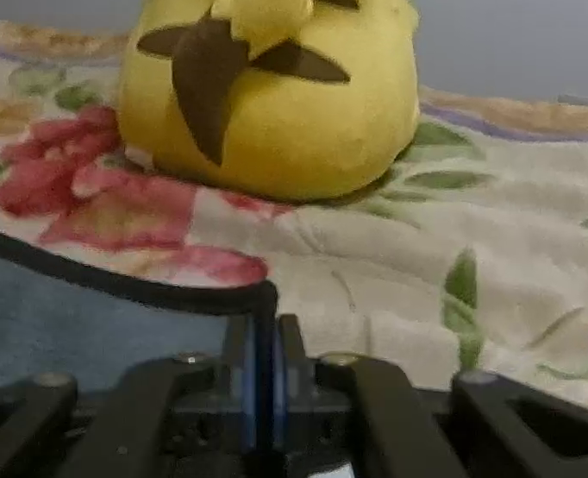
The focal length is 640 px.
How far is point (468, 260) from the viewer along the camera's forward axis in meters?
0.420

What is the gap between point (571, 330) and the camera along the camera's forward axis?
0.367 meters

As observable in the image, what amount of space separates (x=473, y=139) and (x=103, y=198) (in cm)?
36.2

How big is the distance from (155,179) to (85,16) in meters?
1.277

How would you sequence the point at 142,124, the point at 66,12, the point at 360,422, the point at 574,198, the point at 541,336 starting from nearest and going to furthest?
the point at 360,422, the point at 541,336, the point at 142,124, the point at 574,198, the point at 66,12

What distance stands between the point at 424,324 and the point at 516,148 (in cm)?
30.8

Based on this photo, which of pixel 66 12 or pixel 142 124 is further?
pixel 66 12

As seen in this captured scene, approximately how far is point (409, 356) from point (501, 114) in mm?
415

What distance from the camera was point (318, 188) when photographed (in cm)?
46.0

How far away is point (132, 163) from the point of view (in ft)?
1.591

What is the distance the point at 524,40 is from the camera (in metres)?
1.336

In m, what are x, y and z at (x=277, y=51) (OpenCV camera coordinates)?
(-0.011, -0.125, 0.414)

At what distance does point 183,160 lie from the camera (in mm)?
452

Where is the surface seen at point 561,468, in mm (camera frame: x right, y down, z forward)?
(30, 27, 65)

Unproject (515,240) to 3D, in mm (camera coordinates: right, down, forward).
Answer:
(162, 3, 450)

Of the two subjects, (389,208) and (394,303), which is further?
(389,208)

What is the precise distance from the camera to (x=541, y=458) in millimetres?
67

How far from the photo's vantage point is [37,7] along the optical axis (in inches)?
60.26

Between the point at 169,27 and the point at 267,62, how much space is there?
0.264ft

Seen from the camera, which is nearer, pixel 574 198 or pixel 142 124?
pixel 142 124

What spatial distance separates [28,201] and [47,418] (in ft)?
1.259

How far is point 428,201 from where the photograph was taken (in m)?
0.493

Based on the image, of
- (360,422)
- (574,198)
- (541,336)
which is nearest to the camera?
(360,422)
